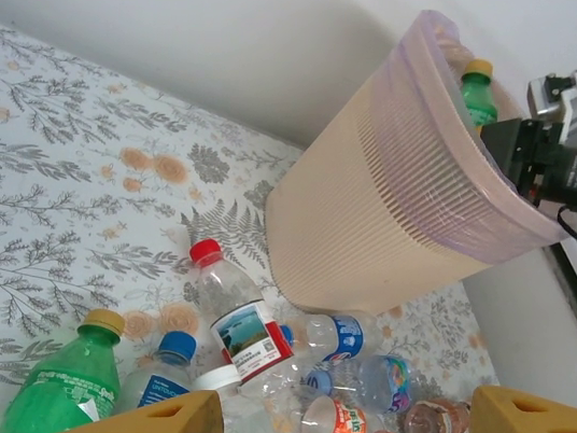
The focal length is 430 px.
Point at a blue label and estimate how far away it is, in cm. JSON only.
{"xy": [350, 334], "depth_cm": 50.4}
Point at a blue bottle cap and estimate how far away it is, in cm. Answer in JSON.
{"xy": [176, 341], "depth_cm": 37.3}
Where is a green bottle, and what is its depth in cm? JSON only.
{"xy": [70, 390], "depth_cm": 28.4}
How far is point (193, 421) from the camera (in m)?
0.078
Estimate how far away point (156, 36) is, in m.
0.543
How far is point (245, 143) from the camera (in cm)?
62.9
